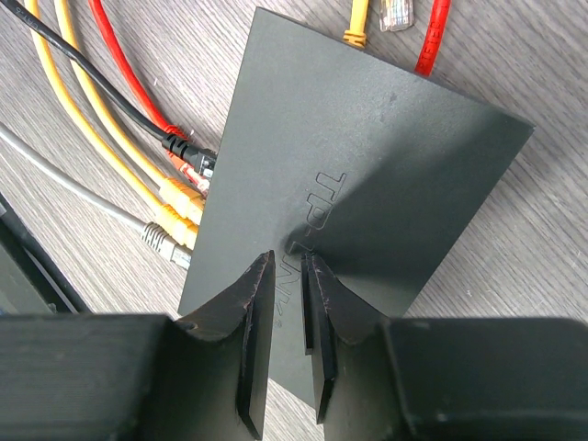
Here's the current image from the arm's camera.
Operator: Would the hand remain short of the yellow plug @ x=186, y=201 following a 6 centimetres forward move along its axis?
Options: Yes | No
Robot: No
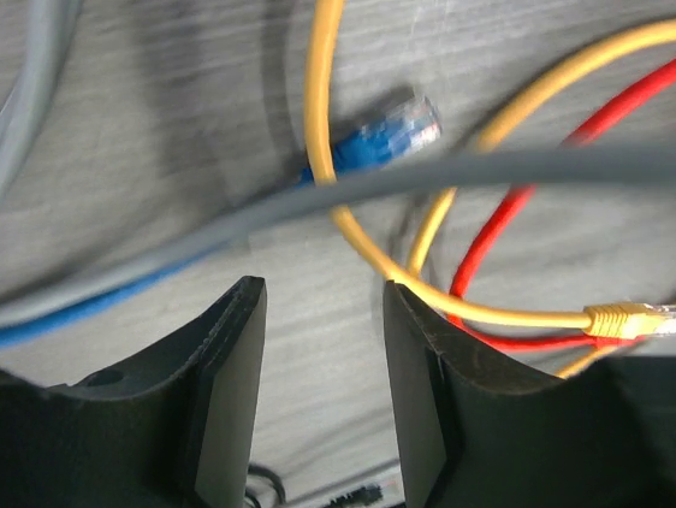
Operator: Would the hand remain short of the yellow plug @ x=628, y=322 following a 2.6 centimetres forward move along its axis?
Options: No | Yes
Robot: No
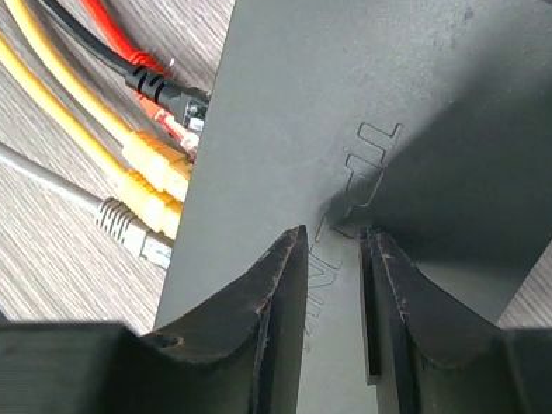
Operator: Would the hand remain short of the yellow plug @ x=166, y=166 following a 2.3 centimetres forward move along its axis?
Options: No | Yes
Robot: Yes
